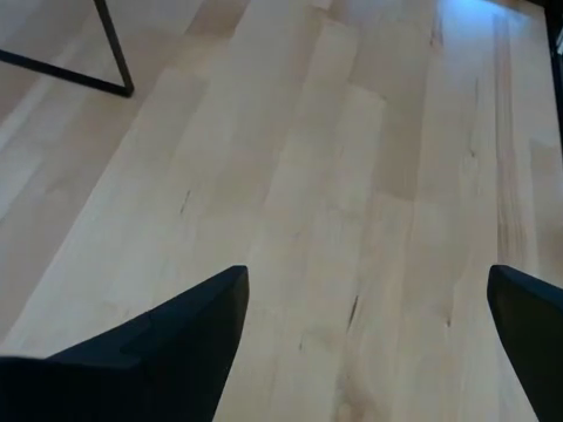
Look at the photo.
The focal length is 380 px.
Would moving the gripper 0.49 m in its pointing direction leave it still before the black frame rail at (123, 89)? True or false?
False
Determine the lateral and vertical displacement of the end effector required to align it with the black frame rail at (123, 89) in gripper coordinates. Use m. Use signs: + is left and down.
[+0.208, -0.045]
